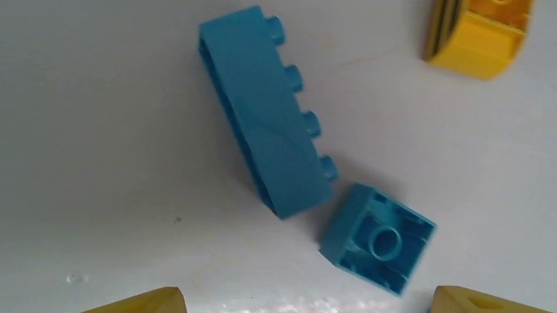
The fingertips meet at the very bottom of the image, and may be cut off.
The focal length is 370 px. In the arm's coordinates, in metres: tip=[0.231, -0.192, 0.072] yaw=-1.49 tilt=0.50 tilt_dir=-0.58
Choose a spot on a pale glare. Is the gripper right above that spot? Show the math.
Pale glare: at (274, 311)
Spot straight below the gripper: (262, 249)
Gap right in the picture ~ 0.004 m
Gap up in the picture ~ -0.026 m
Picture right, in the arm's axes = (cos(yaw), sin(yaw)) = (cos(-1.49), sin(-1.49)) = (0.081, -0.997)
Picture up, in the arm's axes = (-sin(yaw), cos(yaw)) = (0.997, 0.081)
Move = gap right * picture right + gap up * picture up = 0.004 * (0.081, -0.997) + (-0.026) * (0.997, 0.081) = (-0.026, -0.006) m
Goal = tip + move = (0.231, -0.192) + (-0.026, -0.006) = (0.205, -0.198) m
Distance to move = sqrt((-0.026)**2 + (-0.006)**2) = 0.027 m
Lined up (within 0.02 m)? 0.027 >= 0.02, so no
